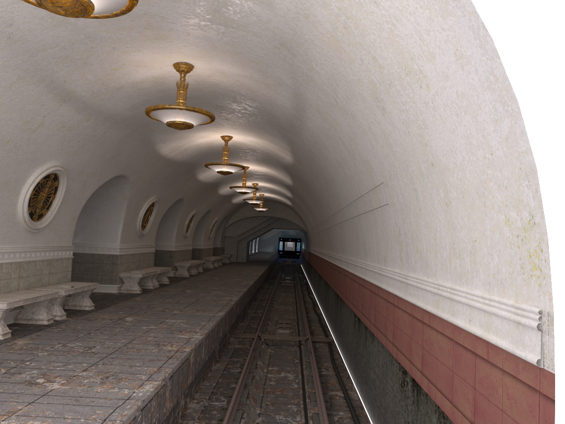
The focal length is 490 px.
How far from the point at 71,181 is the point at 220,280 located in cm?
935

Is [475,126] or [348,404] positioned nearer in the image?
[475,126]

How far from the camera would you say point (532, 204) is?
227 cm

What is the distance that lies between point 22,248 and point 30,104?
104 inches

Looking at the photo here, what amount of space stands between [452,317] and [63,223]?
804 centimetres

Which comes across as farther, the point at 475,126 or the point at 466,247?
the point at 466,247

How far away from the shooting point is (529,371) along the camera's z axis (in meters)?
2.36

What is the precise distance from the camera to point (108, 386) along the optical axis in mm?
4786

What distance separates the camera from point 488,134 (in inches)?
102

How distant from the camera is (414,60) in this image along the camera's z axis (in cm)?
316

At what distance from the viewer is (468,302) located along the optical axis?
122 inches

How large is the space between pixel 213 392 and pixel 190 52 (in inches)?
209

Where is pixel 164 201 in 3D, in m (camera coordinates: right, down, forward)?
(-3.72, -0.34, 15.40)

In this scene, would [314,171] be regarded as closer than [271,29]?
No

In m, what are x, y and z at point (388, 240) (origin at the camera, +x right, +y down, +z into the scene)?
(1.24, 0.33, 5.75)

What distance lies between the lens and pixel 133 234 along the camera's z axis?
1366 centimetres

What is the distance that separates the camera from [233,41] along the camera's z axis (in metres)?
5.93

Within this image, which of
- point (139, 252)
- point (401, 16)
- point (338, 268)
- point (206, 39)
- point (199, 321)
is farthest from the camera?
point (139, 252)

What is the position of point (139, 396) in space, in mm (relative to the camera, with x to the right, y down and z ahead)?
(-1330, 1709, 4545)

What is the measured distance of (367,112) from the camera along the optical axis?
15.6 ft

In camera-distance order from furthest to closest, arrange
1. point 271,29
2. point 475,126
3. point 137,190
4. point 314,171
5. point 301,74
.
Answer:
point 137,190
point 314,171
point 301,74
point 271,29
point 475,126

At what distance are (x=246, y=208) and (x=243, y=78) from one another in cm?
2406

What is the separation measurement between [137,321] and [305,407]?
3.21 m
